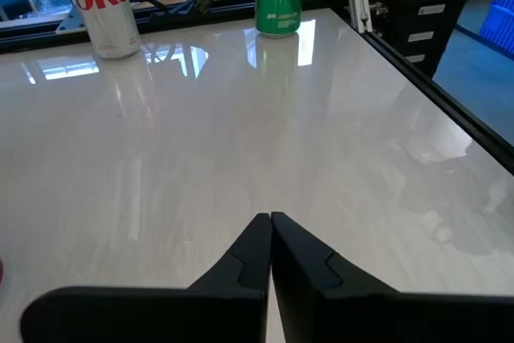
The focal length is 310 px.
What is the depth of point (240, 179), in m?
0.254
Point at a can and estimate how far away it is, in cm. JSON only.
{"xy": [108, 18], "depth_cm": 39.3}
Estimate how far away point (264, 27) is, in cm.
43.1
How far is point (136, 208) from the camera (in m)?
0.243
